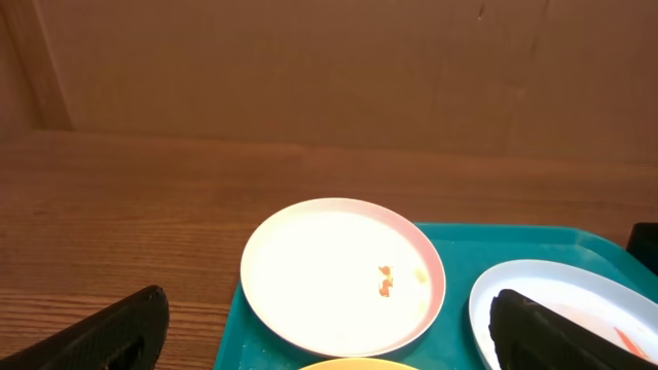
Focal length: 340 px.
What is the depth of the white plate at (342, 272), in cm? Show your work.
Actual span ≈ 18.3 cm
Edge pixels: (241, 277), (445, 277)
Span in the image = 445 - 241 = 204 px
Depth = focal length × actual span / span in the image = 340 × 18.3 / 204 = 30.5 cm
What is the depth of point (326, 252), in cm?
34.6
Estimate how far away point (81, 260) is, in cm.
33.4
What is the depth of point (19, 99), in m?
0.574
